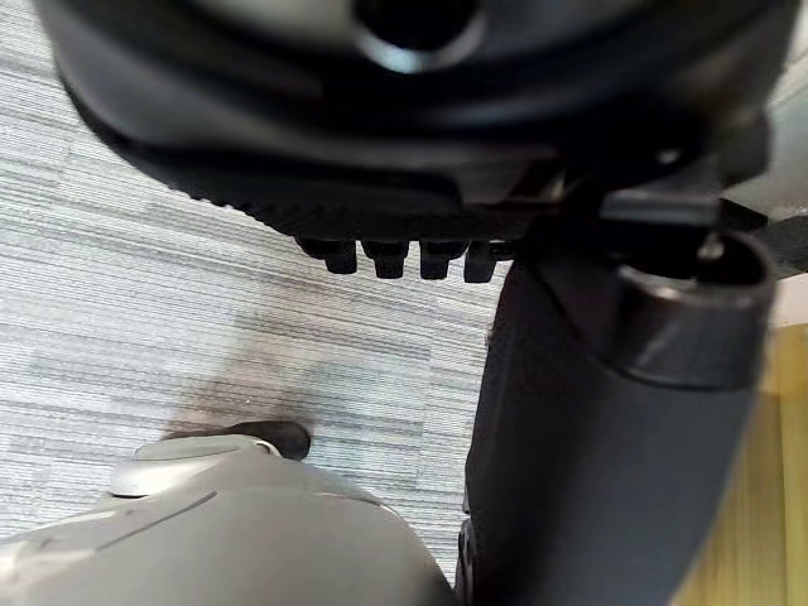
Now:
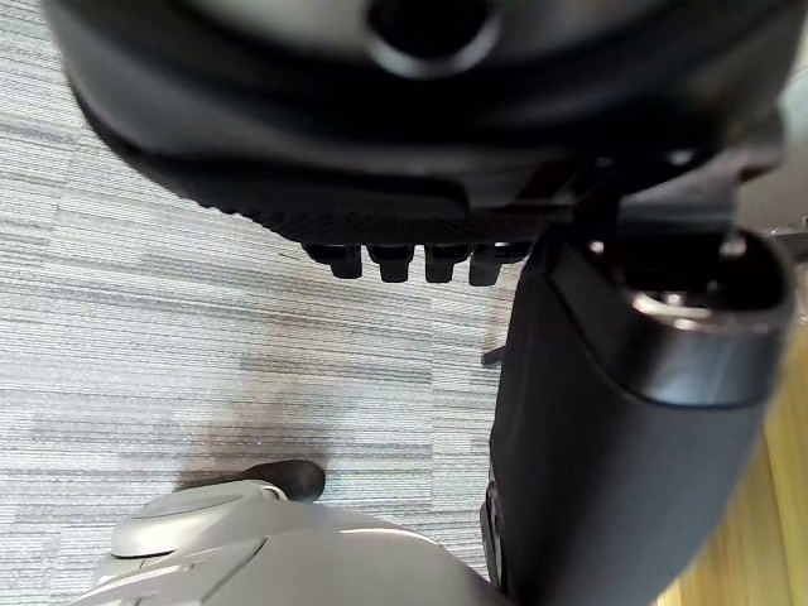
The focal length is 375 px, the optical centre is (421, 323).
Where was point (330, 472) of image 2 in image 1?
[316, 438]
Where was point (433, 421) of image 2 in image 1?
[427, 398]
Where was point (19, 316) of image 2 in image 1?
[26, 255]
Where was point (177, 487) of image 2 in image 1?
[164, 436]
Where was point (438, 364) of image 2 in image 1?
[438, 341]
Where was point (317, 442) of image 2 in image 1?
[305, 407]
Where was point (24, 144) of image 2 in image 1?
[41, 86]
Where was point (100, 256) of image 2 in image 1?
[106, 202]
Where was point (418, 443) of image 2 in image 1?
[409, 419]
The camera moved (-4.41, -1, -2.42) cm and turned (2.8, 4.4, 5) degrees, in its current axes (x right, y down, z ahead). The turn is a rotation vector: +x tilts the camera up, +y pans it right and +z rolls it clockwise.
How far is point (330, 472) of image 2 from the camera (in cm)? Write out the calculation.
Match in image 1: (316, 438)
Lens distortion: small
With the camera's turn undone = (316, 438) rotated by (-2.8, -4.4, -5) degrees = (294, 472)
Shift in x = 294 - 330 = -36 px
Pixels from centre = 294 - 421 = -127 px
Depth = (focal length * move right - pixels from centre * move ahead) / shift = (375 * (-4.41) - (-127) * (-2.42)) / (-36) = (-1653.75 - 307.34) / (-36) = -1961.09 / (-36) = 54.5 cm
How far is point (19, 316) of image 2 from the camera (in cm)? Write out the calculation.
Match in image 1: (26, 255)
Lens distortion: small
With the camera's turn undone = (26, 255) rotated by (-2.8, -4.4, -5) degrees = (-42, 307)
Shift in x = -42 - 19 = -61 px
Pixels from centre = -42 - 421 = -463 px
Depth = (focal length * move right - pixels from centre * move ahead) / shift = (375 * (-4.41) - (-463) * (-2.42)) / (-61) = (-1653.75 - 1120.46) / (-61) = -2774.21 / (-61) = 45.5 cm
